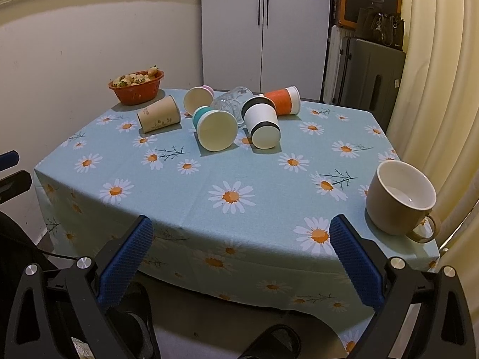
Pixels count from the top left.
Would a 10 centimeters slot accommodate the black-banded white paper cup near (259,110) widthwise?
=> yes
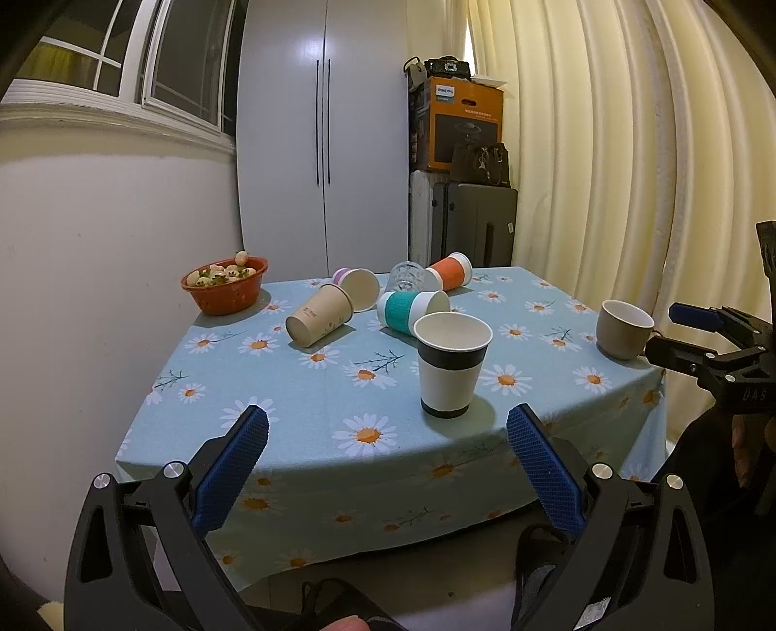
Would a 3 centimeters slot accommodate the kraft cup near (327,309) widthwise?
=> no
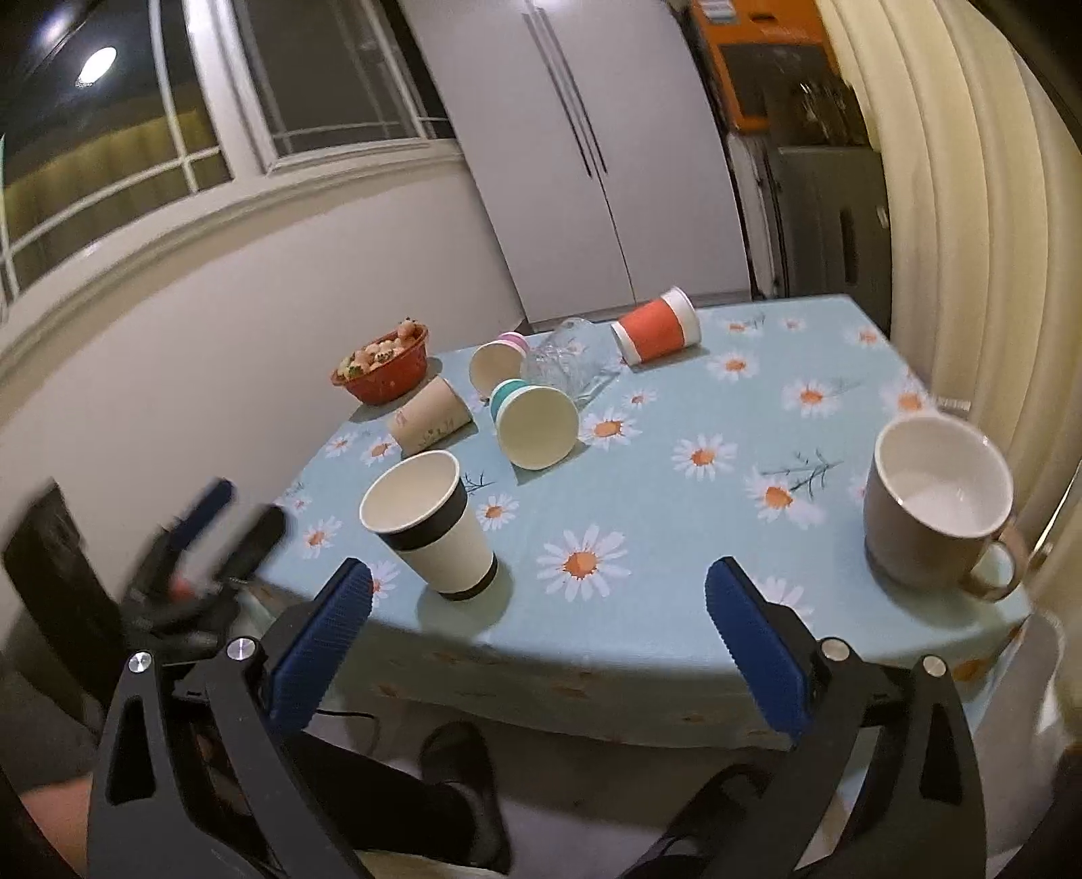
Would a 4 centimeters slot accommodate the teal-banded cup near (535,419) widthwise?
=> no
